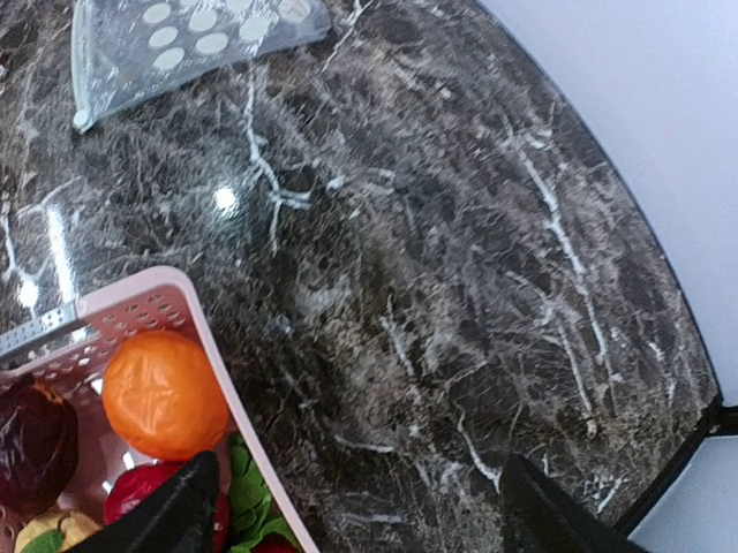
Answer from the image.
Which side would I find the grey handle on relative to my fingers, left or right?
left

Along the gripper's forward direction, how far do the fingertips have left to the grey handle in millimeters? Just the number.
74

